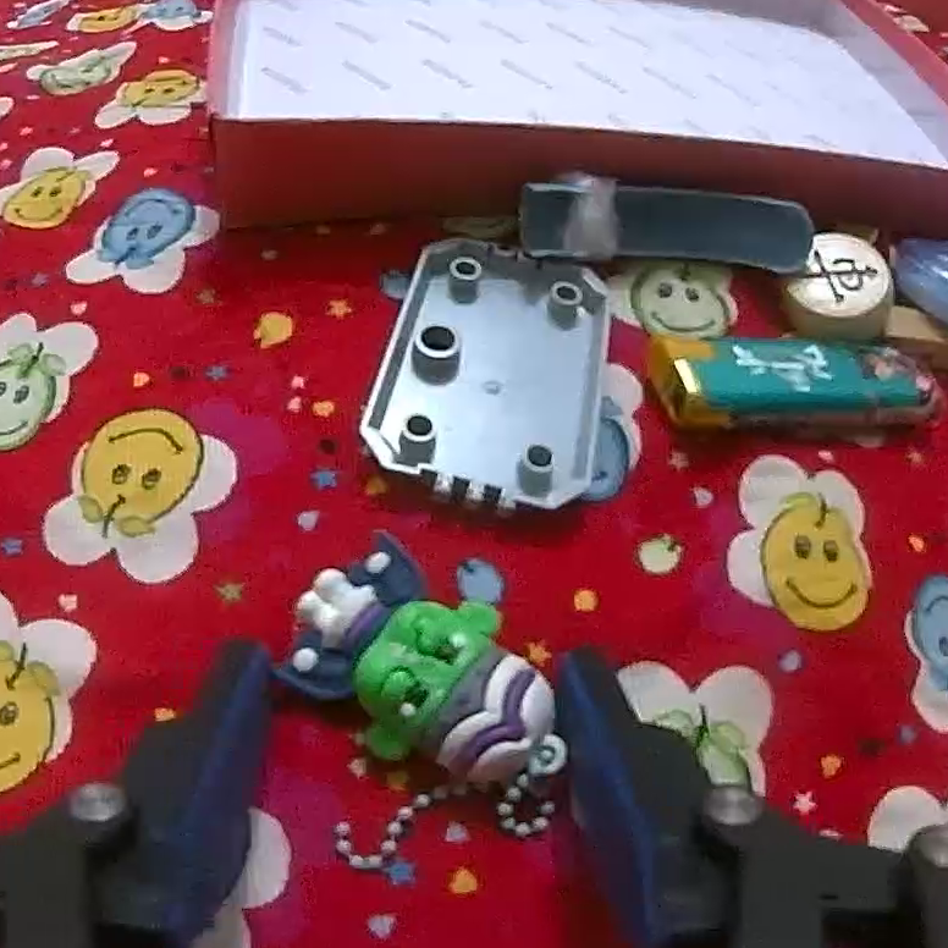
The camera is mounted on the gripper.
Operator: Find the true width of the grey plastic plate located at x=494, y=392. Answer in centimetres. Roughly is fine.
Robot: 5 centimetres
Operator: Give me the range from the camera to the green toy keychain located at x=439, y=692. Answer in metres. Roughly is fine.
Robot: 0.11 metres
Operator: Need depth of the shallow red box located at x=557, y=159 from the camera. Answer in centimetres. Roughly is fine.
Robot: 17 centimetres
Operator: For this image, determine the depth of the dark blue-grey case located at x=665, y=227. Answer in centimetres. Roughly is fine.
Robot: 17 centimetres
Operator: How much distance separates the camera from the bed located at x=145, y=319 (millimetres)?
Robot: 169 millimetres
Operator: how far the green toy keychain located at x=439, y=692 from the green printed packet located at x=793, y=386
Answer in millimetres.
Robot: 103 millimetres
